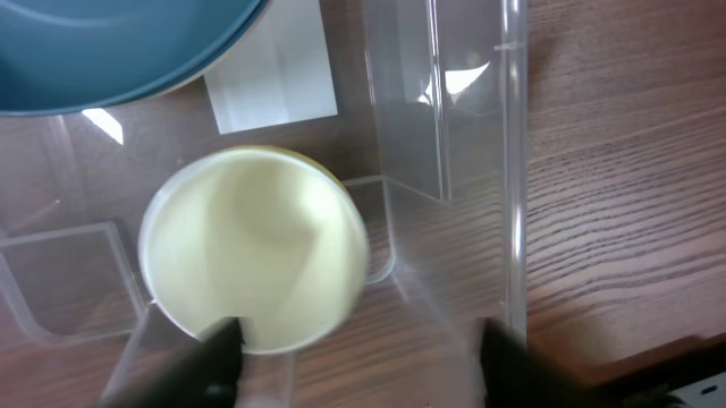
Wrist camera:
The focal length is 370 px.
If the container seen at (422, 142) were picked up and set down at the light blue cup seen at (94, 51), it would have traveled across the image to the left.
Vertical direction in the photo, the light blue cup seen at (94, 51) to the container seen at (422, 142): down.
